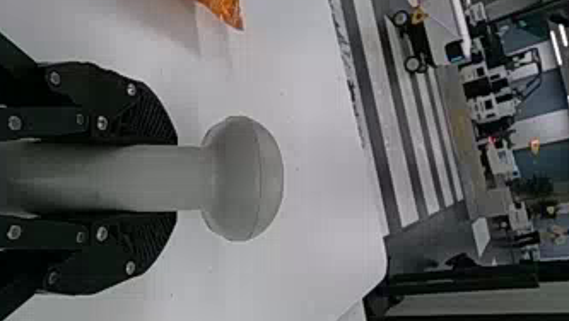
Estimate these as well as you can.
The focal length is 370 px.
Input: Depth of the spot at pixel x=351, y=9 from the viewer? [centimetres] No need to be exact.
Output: Approximately 320 cm
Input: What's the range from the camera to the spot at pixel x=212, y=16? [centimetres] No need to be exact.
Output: Approximately 37 cm
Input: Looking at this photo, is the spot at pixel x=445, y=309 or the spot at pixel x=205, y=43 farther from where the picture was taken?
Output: The spot at pixel x=445, y=309
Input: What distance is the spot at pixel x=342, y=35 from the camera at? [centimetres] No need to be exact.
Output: Approximately 288 cm
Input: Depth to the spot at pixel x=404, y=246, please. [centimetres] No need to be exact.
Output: Approximately 298 cm
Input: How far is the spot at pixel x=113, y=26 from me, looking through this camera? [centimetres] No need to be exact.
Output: Approximately 27 cm
